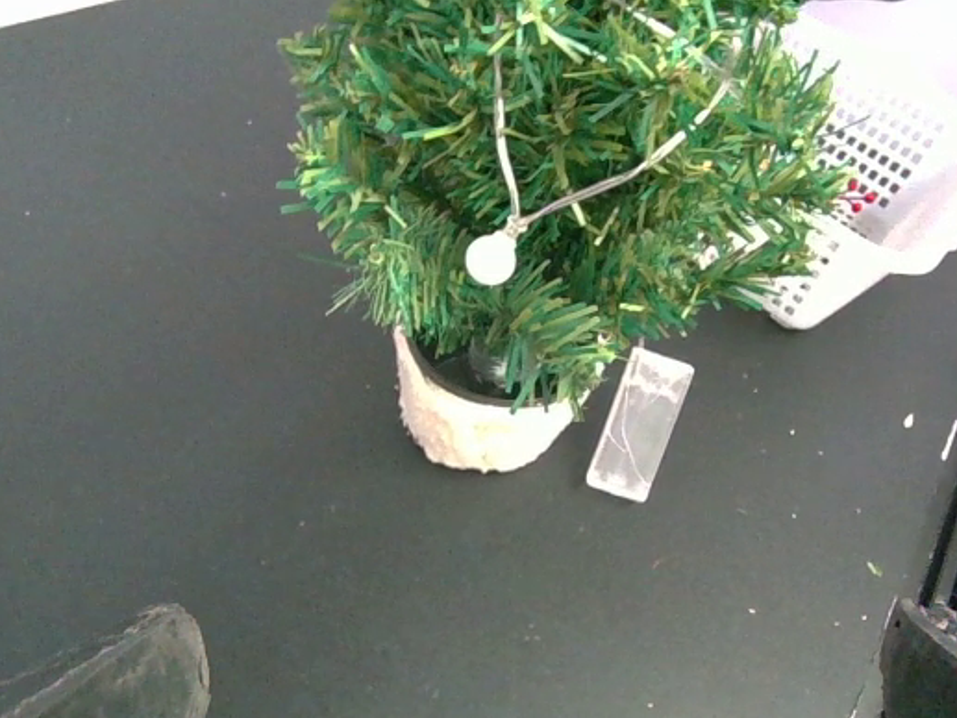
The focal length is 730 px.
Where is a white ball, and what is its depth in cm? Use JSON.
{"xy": [493, 252], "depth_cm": 22.2}
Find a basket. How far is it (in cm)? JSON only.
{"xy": [933, 161], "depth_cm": 57.8}
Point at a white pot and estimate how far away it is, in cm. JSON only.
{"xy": [463, 430], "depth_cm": 33.9}
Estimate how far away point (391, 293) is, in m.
0.22
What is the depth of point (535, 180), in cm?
22.2
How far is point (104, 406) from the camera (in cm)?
35.5
